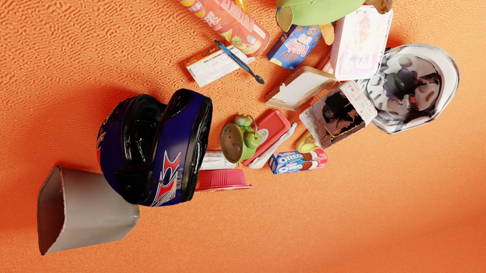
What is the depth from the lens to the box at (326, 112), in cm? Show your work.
Edges: (304, 66), (344, 137)
True size parallel to the image plane ~ 22.7 cm
Size in pixels = sqrt((344 - 304)**2 + (137 - 66)**2) = 81 px
Focal length ~ 350 px
Depth = focal length * true size / size in pixels = 350 * 22.7 / 81 = 98.1 cm
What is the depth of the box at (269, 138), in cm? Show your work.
Edges: (285, 116), (242, 164)
True size parallel to the image plane ~ 19.6 cm
Size in pixels = sqrt((285 - 242)**2 + (164 - 116)**2) = 64 px
Depth = focal length * true size / size in pixels = 350 * 19.6 / 64 = 107.2 cm
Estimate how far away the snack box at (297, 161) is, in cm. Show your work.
Edges: (268, 164), (327, 157)
True size parallel to the image plane ~ 21.2 cm
Size in pixels = sqrt((327 - 268)**2 + (164 - 157)**2) = 59 px
Depth = focal length * true size / size in pixels = 350 * 21.2 / 59 = 125.8 cm
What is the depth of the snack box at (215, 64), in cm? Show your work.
Edges: (197, 85), (253, 57)
True size parallel to the image plane ~ 14.5 cm
Size in pixels = sqrt((253 - 197)**2 + (85 - 57)**2) = 63 px
Depth = focal length * true size / size in pixels = 350 * 14.5 / 63 = 80.6 cm
